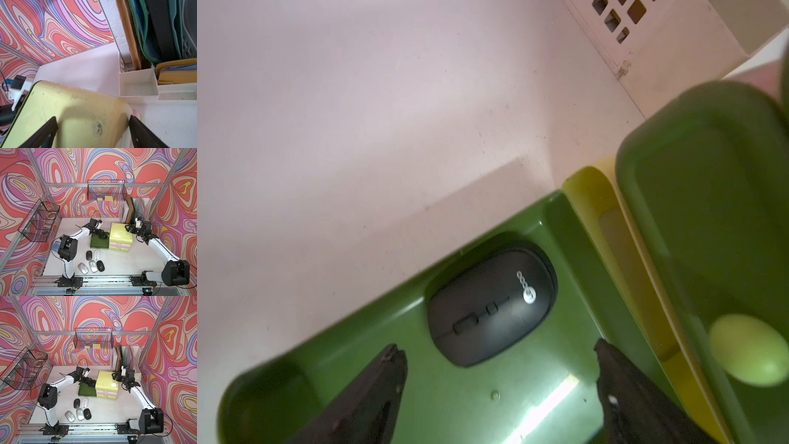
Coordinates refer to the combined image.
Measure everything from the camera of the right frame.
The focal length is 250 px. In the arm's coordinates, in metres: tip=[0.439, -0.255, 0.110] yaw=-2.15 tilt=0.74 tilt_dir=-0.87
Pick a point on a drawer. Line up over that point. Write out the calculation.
Drawer: at (468, 404)
Spot straight below the gripper: (469, 327)
Error right in the picture ≈ 0.004 m
Error up in the picture ≈ -0.052 m
Picture right, in the arm's axes = (cos(yaw), sin(yaw)) = (cos(-2.15), sin(-2.15)) = (-0.547, -0.837)
Picture up, in the arm's axes = (-sin(yaw), cos(yaw)) = (0.837, -0.547)
Move = error right * picture right + error up * picture up = 0.004 * (-0.547, -0.837) + (-0.052) * (0.837, -0.547) = (-0.046, 0.025) m
New position = tip + move = (0.439, -0.255) + (-0.046, 0.025) = (0.393, -0.230) m
Distance to move = sqrt((-0.046)^2 + 0.025^2) = 0.052 m
Lined up before the move (within 0.02 m)? 0.052 >= 0.02, so no
